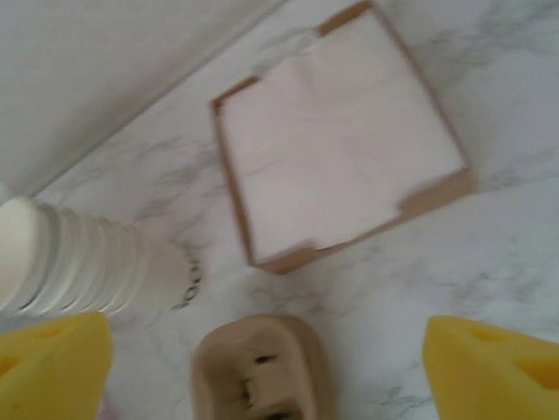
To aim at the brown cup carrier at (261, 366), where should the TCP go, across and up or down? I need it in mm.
Left: 5 millimetres, then down: 225 millimetres
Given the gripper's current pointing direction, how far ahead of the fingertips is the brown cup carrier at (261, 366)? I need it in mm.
172 millimetres
